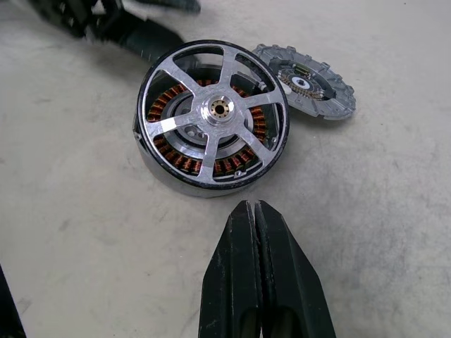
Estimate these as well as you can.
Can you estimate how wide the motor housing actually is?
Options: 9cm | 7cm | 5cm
9cm
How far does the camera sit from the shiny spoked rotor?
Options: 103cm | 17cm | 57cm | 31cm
17cm
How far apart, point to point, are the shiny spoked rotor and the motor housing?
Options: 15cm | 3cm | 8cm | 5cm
5cm
